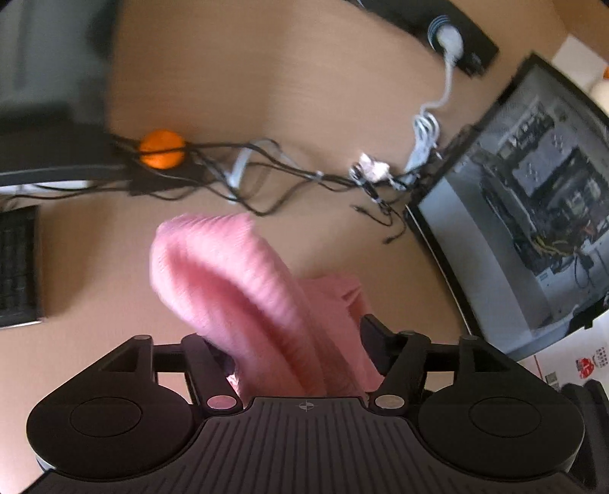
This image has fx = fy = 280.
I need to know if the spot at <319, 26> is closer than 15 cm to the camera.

nope

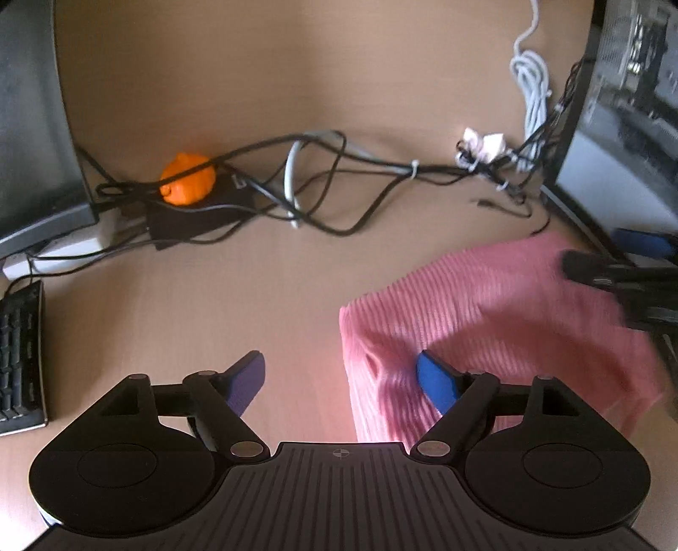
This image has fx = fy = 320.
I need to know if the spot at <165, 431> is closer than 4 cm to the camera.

nope

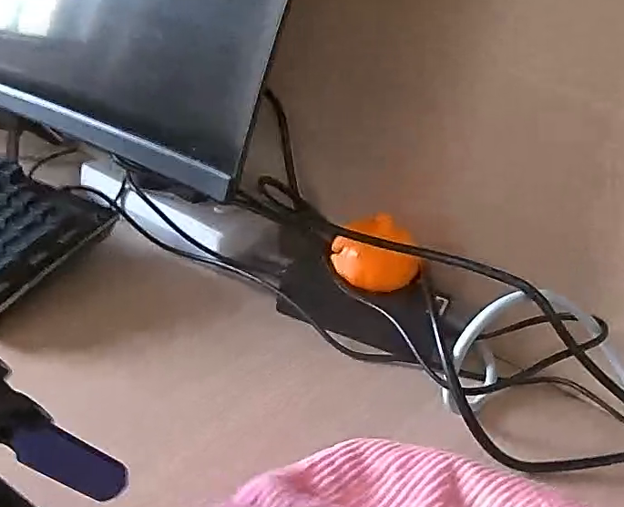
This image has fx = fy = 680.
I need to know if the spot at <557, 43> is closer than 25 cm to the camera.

nope

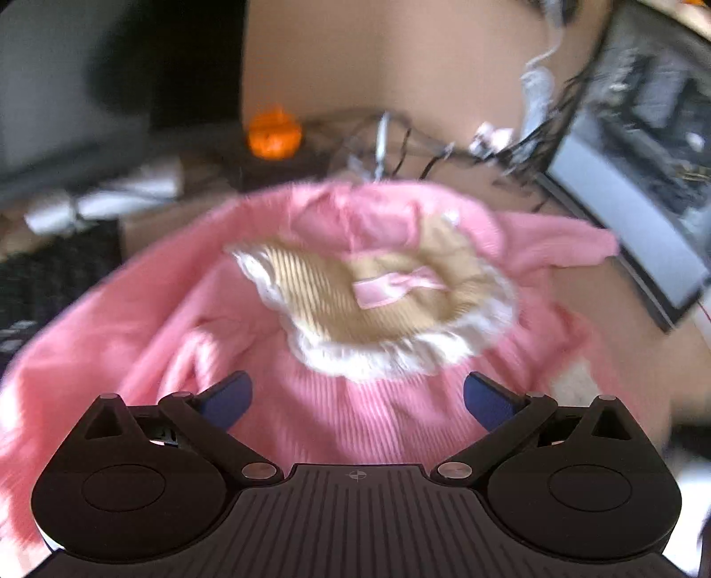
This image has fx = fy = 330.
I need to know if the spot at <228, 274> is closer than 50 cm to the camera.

yep

